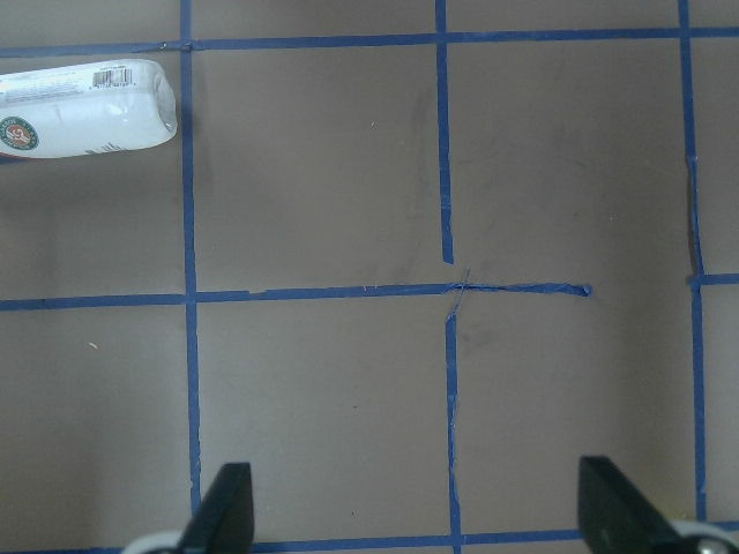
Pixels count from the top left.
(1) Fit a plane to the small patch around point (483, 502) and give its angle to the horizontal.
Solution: about 0 deg
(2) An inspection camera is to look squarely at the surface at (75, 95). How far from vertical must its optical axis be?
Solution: about 1 deg
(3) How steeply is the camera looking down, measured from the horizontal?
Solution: about 89 deg
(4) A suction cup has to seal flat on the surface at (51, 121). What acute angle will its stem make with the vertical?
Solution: about 22 deg
